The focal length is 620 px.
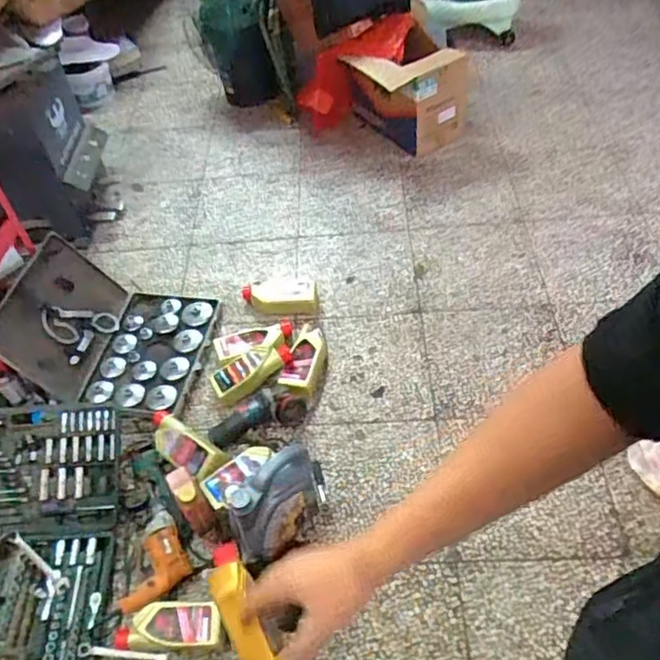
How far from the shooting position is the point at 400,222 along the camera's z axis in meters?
2.216

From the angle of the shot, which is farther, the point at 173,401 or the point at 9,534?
the point at 173,401

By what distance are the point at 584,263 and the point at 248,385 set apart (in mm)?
1141

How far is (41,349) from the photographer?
1787mm

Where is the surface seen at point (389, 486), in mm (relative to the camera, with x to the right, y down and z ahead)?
(152, 399, 1574)

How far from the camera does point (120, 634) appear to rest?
52.60 inches

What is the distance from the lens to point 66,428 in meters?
1.554

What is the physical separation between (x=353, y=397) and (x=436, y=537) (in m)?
1.245

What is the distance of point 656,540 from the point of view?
1431 millimetres

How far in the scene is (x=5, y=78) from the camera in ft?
6.264

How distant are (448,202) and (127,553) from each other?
1582 millimetres

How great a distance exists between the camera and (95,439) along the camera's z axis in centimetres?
156.1

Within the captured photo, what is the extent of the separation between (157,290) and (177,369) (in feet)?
1.221

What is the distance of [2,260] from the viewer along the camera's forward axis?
1856mm

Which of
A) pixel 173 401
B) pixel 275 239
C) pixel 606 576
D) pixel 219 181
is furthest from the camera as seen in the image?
pixel 219 181

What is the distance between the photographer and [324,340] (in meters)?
1.863

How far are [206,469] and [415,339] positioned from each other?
72.7cm

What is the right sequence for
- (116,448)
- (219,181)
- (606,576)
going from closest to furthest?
(606,576) < (116,448) < (219,181)

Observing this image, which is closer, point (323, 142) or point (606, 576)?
point (606, 576)

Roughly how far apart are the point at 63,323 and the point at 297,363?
0.723 m

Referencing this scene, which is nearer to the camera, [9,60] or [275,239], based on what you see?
[9,60]

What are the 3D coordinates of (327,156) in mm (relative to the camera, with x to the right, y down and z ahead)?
(-13, -707, 2576)

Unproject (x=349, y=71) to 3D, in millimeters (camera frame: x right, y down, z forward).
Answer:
(71, -996, 2451)
